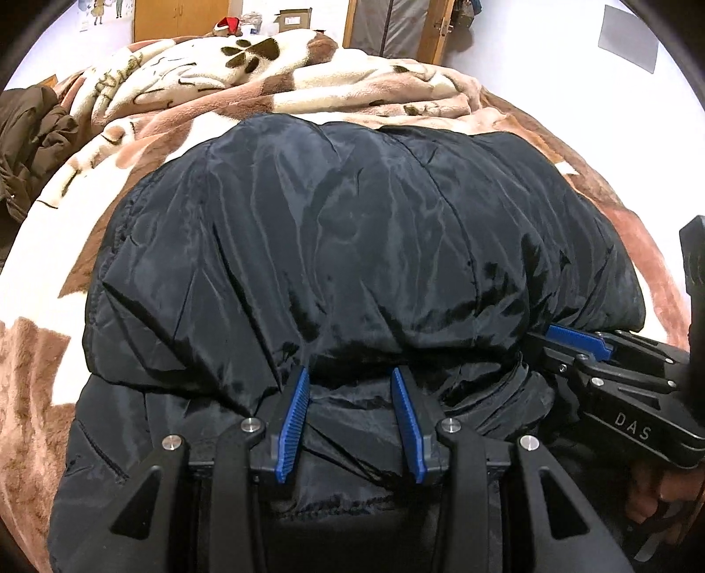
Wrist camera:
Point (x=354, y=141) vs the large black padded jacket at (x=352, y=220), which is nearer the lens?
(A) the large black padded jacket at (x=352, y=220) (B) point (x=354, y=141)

(A) the large black padded jacket at (x=352, y=220)

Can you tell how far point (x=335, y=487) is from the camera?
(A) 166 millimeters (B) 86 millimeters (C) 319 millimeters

(B) 86 millimeters

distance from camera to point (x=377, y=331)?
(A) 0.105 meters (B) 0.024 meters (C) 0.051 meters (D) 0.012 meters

(A) 0.105 meters

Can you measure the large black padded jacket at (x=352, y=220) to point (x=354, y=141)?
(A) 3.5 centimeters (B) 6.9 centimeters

(B) 6.9 centimeters

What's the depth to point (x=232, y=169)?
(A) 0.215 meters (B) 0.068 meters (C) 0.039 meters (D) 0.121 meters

(D) 0.121 meters

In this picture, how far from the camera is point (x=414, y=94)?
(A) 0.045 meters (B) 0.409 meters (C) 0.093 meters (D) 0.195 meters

(B) 0.409 meters

